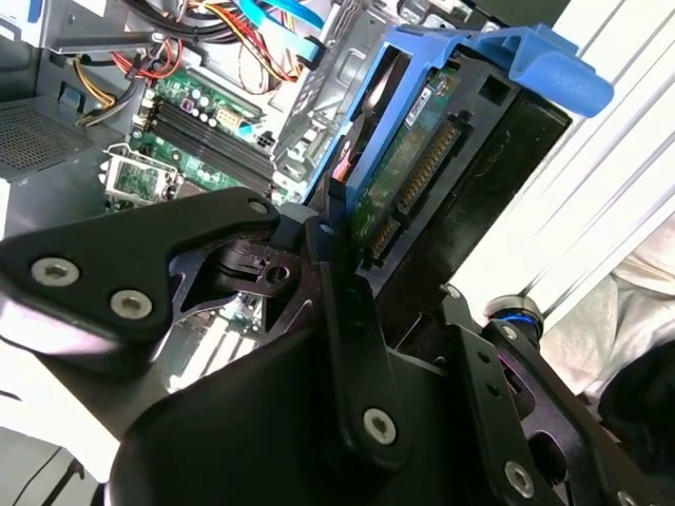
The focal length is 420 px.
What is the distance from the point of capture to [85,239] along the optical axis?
0.244 feet

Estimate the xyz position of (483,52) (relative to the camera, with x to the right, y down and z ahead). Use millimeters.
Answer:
(40, -53, 111)

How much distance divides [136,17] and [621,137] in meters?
0.435

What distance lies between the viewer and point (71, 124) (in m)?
0.399

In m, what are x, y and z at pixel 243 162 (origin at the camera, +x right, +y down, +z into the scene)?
(-0.092, -0.087, 0.414)

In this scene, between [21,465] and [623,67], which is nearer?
[623,67]

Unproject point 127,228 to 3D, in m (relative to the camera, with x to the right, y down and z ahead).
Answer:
(-0.041, -0.004, 0.081)

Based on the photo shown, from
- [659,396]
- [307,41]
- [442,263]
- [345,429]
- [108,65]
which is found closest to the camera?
[345,429]

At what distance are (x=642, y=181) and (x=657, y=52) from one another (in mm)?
115

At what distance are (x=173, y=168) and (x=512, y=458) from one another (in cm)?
42.2

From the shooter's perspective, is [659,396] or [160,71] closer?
[160,71]

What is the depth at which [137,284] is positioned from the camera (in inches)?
2.81

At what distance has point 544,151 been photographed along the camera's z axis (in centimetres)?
9.9

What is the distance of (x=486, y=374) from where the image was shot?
0.091m

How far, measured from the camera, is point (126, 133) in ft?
1.415

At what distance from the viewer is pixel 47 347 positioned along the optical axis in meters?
0.064

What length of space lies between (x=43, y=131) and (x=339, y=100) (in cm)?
26.8

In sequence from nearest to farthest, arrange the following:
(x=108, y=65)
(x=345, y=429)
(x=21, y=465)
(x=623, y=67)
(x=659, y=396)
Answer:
(x=345, y=429)
(x=623, y=67)
(x=108, y=65)
(x=659, y=396)
(x=21, y=465)

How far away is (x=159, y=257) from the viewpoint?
3.12 inches

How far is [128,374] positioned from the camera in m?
0.068

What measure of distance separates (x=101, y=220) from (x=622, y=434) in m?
0.916

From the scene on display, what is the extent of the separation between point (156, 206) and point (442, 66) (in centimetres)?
8.7

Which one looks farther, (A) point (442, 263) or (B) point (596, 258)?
(B) point (596, 258)
